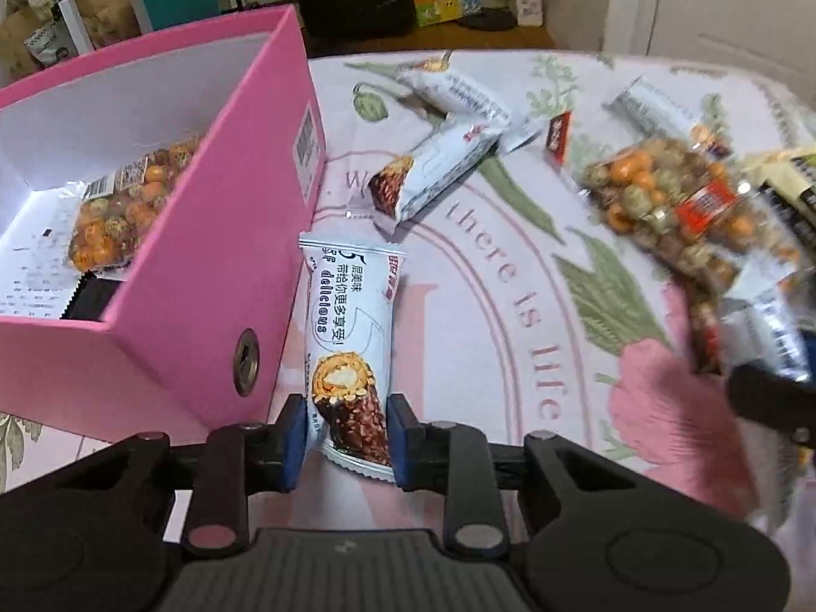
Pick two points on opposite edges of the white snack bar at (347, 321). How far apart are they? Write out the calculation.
Physical size ≈ 8.6 cm
Opposite edges: (340, 465), (352, 240)
Size in pixels = sqrt((352 - 340)^2 + (465 - 240)^2) = 225 px
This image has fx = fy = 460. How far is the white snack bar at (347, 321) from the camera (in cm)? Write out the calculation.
Distance from the camera = focal length * physical size / size in pixels = 460 * 8.6 / 225 = 17.6 cm
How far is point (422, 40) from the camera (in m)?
1.34
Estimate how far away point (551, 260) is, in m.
0.21
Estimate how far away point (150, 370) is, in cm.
11.0
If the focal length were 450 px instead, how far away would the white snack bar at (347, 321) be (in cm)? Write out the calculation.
Distance from the camera = focal length * physical size / size in pixels = 450 * 8.6 / 225 = 17.2 cm
